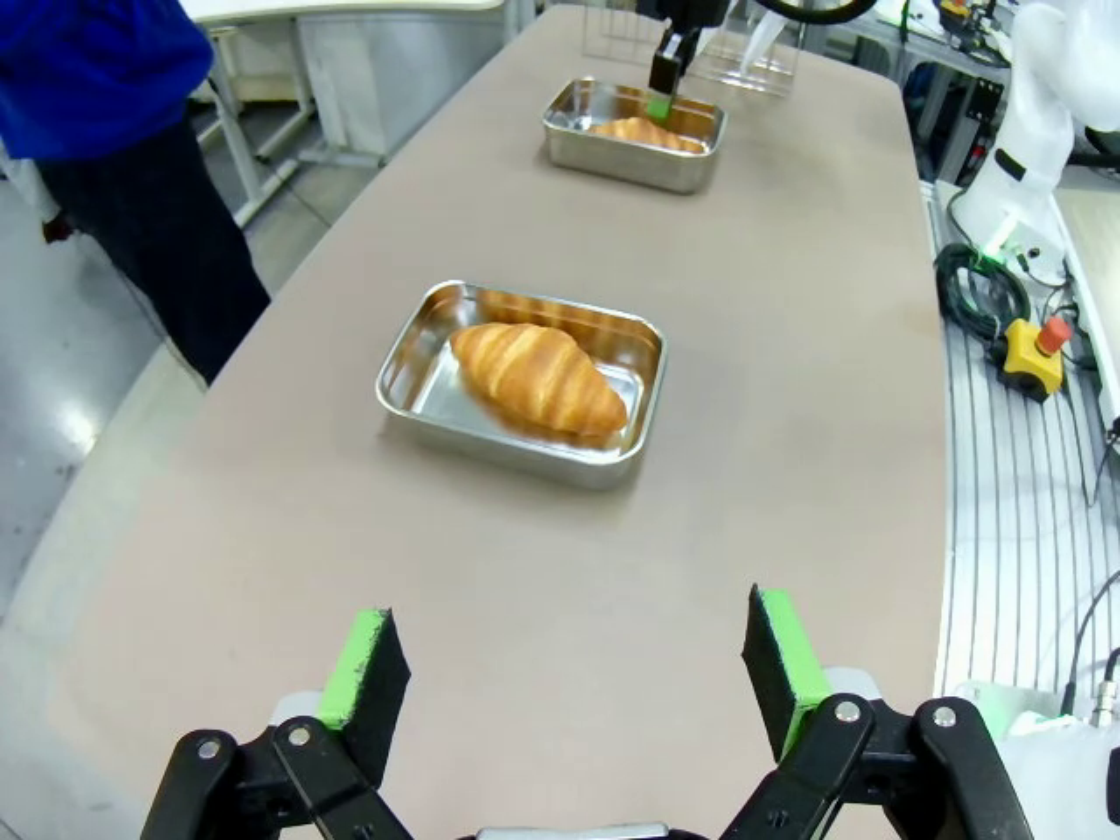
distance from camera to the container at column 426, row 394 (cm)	48
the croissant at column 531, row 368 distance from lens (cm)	44
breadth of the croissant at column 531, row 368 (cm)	7
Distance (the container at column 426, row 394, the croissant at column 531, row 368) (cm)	9
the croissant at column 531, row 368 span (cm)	14
